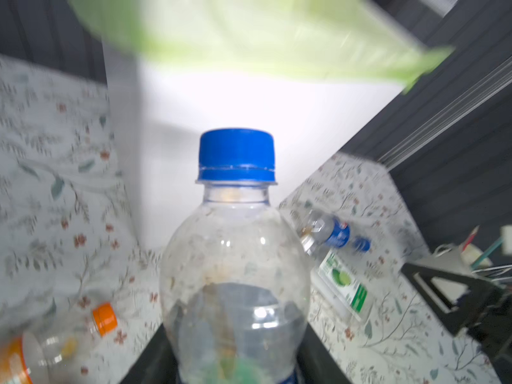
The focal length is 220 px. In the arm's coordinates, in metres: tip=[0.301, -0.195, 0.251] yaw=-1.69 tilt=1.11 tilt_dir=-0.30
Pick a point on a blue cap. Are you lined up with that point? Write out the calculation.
Blue cap: pixel (237, 156)
Going straight down, the gripper lands at: (164, 343)
Offset right in the picture: about -0.017 m (measured in the arm's xy plane; from this camera angle, the point appears right of the landing spot)
Offset up in the picture: about 0.038 m
Picture right, in the arm's axes = (cos(yaw), sin(yaw)) = (cos(-1.69), sin(-1.69)) = (-0.119, -0.993)
Picture up, in the arm's axes = (-sin(yaw), cos(yaw)) = (0.993, -0.119)
Move = offset right * picture right + offset up * picture up = -0.017 * (-0.119, -0.993) + 0.038 * (0.993, -0.119) = (0.040, 0.012) m
Goal = tip + move = (0.301, -0.195) + (0.040, 0.012) = (0.341, -0.183) m
Length of the move = sqrt(0.040^2 + 0.012^2) = 0.042 m
Lined up (within 0.02 m)? 0.042 >= 0.02, so no
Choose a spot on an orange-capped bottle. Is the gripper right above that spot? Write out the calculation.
Orange-capped bottle: pixel (25, 352)
Going straight down, the gripper lands at: (164, 343)
Offset right in the picture: about -0.127 m
Offset up in the picture: about -0.010 m
Picture right, in the arm's axes = (cos(yaw), sin(yaw)) = (cos(-1.69), sin(-1.69)) = (-0.119, -0.993)
Picture up, in the arm's axes = (-sin(yaw), cos(yaw)) = (0.993, -0.119)
Move = offset right * picture right + offset up * picture up = -0.127 * (-0.119, -0.993) + (-0.010) * (0.993, -0.119) = (0.005, 0.127) m
Goal = tip + move = (0.301, -0.195) + (0.005, 0.127) = (0.306, -0.068) m
Length of the move = sqrt(0.005^2 + 0.127^2) = 0.127 m
Lined up (within 0.02 m)? 0.127 >= 0.02, so no
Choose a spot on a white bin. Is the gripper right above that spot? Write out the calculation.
White bin: pixel (258, 109)
Going straight down, the gripper lands at: (164, 343)
Offset right in the picture: about 0.016 m
Offset up in the picture: about 0.125 m
Picture right, in the arm's axes = (cos(yaw), sin(yaw)) = (cos(-1.69), sin(-1.69)) = (-0.119, -0.993)
Picture up, in the arm's axes = (-sin(yaw), cos(yaw)) = (0.993, -0.119)
Move = offset right * picture right + offset up * picture up = 0.016 * (-0.119, -0.993) + 0.125 * (0.993, -0.119) = (0.122, -0.031) m
Goal = tip + move = (0.301, -0.195) + (0.122, -0.031) = (0.423, -0.226) m
Length of the move = sqrt(0.122^2 + (-0.031)^2) = 0.126 m
Lined up (within 0.02 m)? 0.126 >= 0.02, so no
